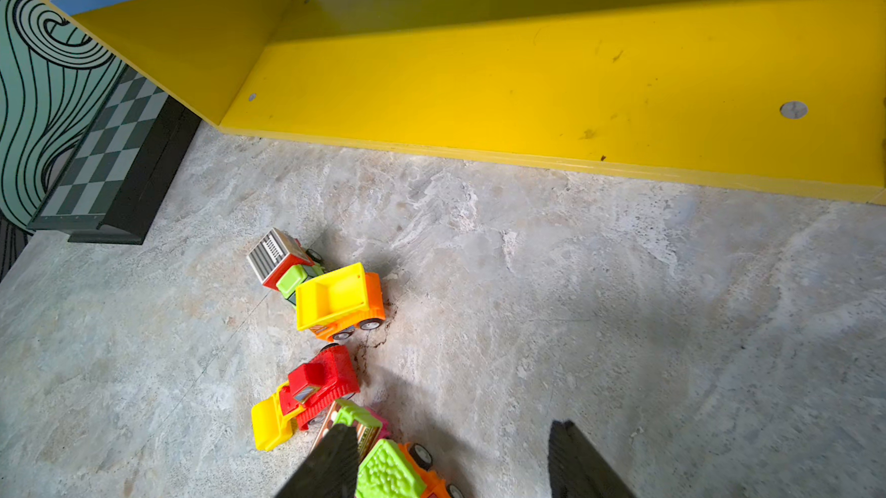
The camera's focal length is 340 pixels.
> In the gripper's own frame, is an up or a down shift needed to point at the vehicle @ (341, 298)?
To aim directly at the vehicle @ (341, 298), the end effector must shift, in its own frame, down.
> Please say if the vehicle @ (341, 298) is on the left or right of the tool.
To reach the vehicle @ (341, 298), the hand has to go left.
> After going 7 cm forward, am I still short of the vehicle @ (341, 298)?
yes
